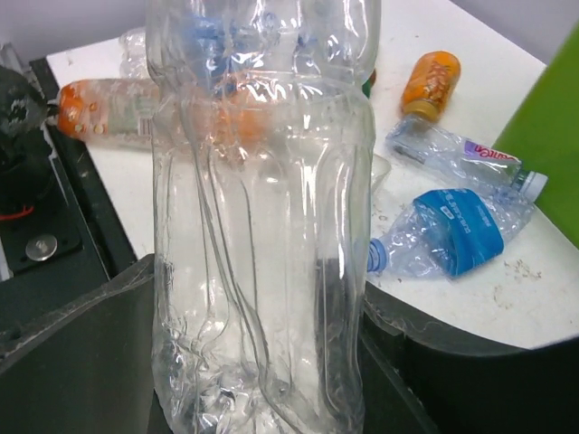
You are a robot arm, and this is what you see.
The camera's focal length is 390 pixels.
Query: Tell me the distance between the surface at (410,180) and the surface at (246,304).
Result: 16.8 inches
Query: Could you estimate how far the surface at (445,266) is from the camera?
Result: 16.3 inches
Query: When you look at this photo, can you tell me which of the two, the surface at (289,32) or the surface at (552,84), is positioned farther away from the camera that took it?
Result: the surface at (552,84)
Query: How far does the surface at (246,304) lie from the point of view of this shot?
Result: 3.9 inches
